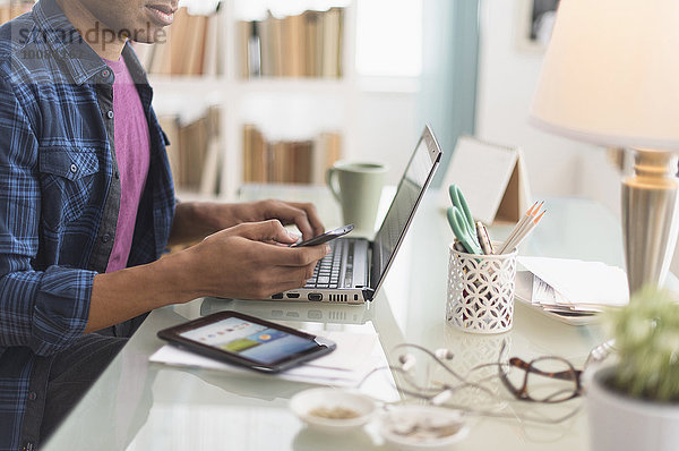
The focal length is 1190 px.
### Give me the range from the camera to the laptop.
Around 1.62 m.

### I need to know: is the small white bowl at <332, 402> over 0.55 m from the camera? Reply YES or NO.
YES.

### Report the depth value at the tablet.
Around 1.28 m.

